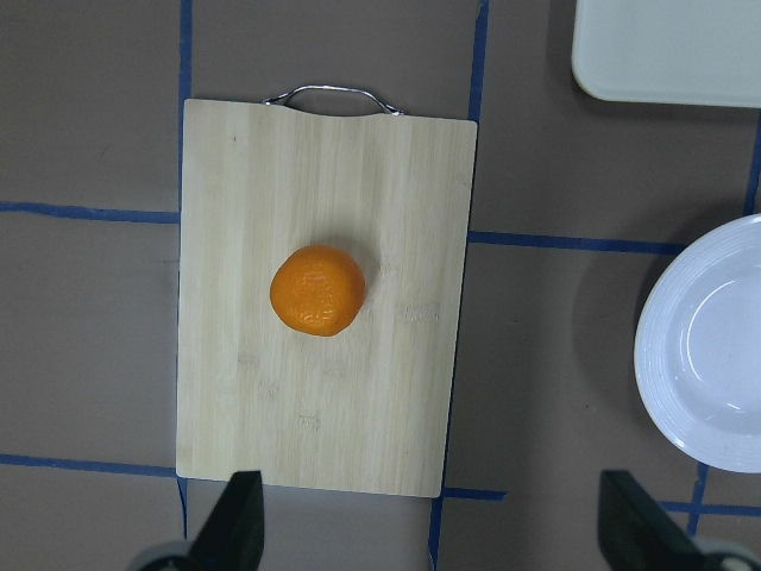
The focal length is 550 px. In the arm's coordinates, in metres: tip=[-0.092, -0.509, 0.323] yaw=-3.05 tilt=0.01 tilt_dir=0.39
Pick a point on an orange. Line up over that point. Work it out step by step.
Orange: at (318, 286)
Going straight down, the gripper lands at: (404, 311)
Offset right in the image ≈ -0.064 m
Offset up in the image ≈ 0.032 m
Image right, in the arm's axes = (cos(yaw), sin(yaw)) = (cos(-3.05), sin(-3.05)) = (-0.996, -0.091)
Image up, in the arm's axes = (-sin(yaw), cos(yaw)) = (0.091, -0.996)
Move = offset right × image right + offset up × image up = -0.064 × (-0.996, -0.091) + 0.032 × (0.091, -0.996) = (0.067, -0.026) m
Goal = tip + move = (-0.092, -0.509) + (0.067, -0.026) = (-0.025, -0.535) m
Length of the move = √(0.067² + (-0.026)²) = 0.072 m
Lined up already (within 0.02 m)? 0.072 ≥ 0.02, so no
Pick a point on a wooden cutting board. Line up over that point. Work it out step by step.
Wooden cutting board: at (345, 411)
Going straight down, the gripper lands at: (404, 311)
Offset right in the image ≈ -0.053 m
Offset up in the image ≈ -0.088 m
Image right, in the arm's axes = (cos(yaw), sin(yaw)) = (cos(-3.05), sin(-3.05)) = (-0.996, -0.091)
Image up, in the arm's axes = (-sin(yaw), cos(yaw)) = (0.091, -0.996)
Move = offset right × image right + offset up × image up = -0.053 × (-0.996, -0.091) + (-0.088) × (0.091, -0.996) = (0.045, 0.092) m
Goal = tip + move = (-0.092, -0.509) + (0.045, 0.092) = (-0.047, -0.417) m
Length of the move = √(0.045² + 0.092²) = 0.102 m
Lined up already (within 0.02 m)? 0.102 ≥ 0.02, so no
